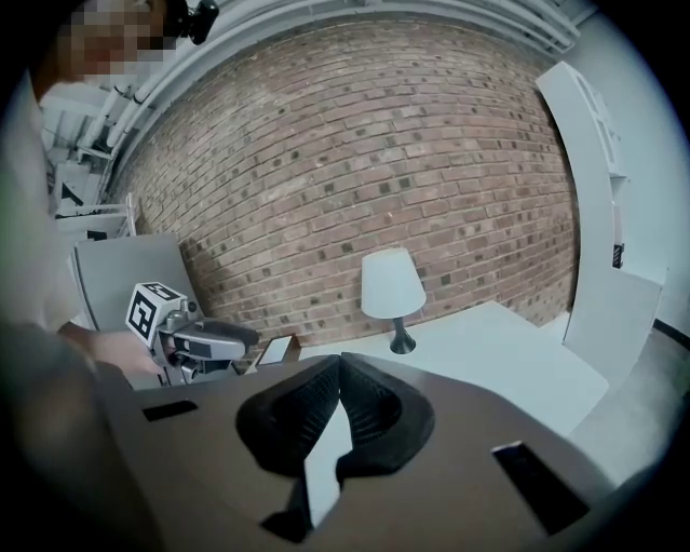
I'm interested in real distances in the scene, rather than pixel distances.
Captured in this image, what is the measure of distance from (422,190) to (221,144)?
928mm

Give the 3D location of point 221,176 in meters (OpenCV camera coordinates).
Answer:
(-0.566, -0.456, 0.566)

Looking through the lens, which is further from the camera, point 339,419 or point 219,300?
point 219,300

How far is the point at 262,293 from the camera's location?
699 mm

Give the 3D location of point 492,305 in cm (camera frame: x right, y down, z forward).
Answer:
(67.8, 13.7, 59.3)

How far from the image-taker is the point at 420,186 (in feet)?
1.76

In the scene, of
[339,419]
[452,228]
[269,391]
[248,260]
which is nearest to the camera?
[269,391]

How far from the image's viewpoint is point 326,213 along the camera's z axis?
590mm

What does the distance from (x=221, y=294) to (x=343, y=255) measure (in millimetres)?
664

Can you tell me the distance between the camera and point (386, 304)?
1.486 ft

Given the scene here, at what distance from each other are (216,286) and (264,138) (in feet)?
2.44

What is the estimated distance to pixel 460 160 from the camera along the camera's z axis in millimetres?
491

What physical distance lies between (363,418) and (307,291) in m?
0.63

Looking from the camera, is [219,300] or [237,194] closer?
[237,194]

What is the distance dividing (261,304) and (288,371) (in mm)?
733

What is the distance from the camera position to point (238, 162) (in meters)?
0.55

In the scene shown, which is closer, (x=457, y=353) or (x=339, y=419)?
(x=339, y=419)

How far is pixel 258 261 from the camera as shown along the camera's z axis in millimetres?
660

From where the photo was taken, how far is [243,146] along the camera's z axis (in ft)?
1.73

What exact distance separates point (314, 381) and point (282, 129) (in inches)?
32.42

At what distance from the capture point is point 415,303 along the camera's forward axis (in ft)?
1.46

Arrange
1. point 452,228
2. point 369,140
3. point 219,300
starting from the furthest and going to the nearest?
point 219,300, point 452,228, point 369,140

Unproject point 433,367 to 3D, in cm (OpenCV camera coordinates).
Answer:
(27.8, 28.9, 43.9)
